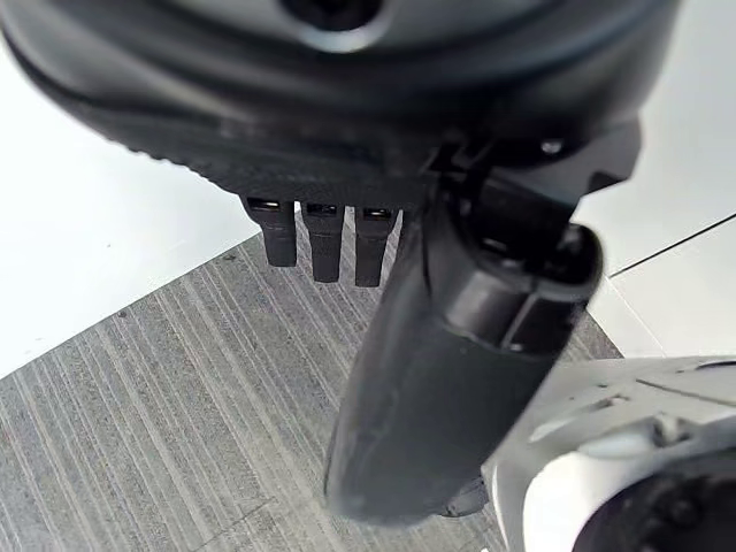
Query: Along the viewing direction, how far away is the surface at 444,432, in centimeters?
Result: approximately 6.7 cm
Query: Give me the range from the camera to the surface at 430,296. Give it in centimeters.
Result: approximately 5.5 cm
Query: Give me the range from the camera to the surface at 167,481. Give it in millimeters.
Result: approximately 546 mm
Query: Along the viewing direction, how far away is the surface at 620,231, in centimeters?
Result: approximately 49.5 cm
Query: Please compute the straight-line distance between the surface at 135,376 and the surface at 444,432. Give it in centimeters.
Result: approximately 67.6 cm
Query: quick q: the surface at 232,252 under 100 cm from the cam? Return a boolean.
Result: true
